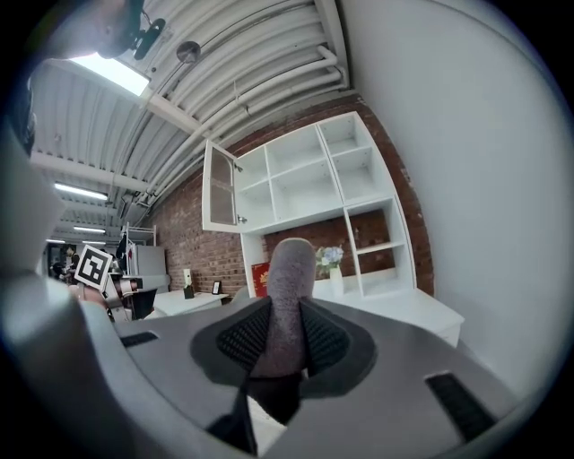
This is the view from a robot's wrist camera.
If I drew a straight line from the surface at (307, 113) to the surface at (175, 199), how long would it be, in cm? about 248.9 centimeters
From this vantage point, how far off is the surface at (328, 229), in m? about 1.017 meters
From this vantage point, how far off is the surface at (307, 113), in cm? about 121.5 centimeters
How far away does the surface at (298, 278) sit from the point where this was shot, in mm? about 108 millimeters
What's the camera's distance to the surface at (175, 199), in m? about 1.994 meters
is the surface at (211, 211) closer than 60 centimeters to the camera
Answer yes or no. no
